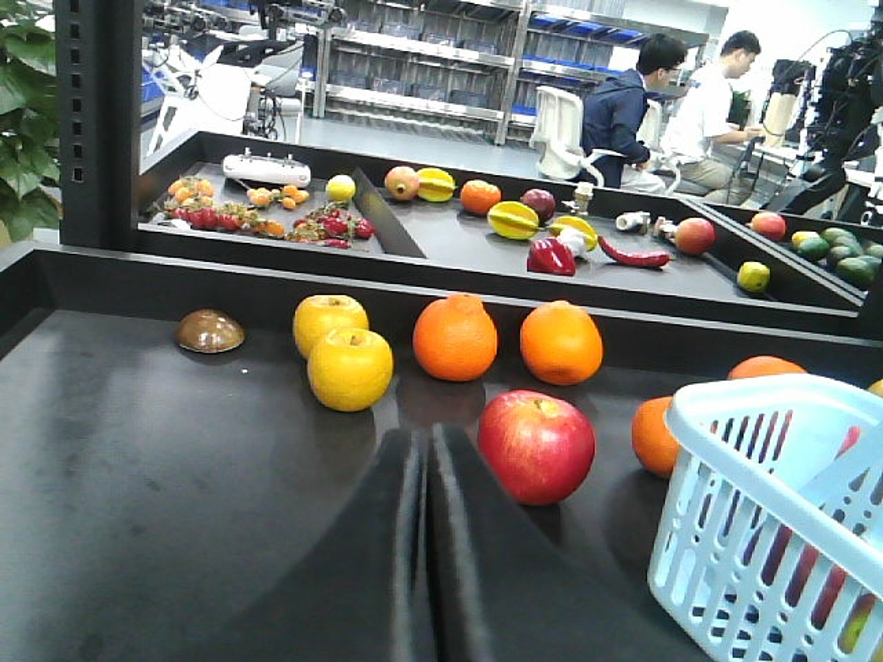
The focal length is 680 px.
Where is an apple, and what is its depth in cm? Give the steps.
Pixel: (534, 437)
Opposite edges: (505, 392), (571, 492)
Apparent size = sqrt((571 - 505)**2 + (492 - 392)**2) = 120 px
True size ~ 9.6 cm
Depth = focal length * true size / apparent size = 680 * 9.6 / 120 = 54.4 cm
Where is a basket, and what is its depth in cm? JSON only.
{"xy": [767, 557], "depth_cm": 40.6}
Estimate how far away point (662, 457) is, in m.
0.625
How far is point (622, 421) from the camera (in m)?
0.748
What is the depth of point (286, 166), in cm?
137.1
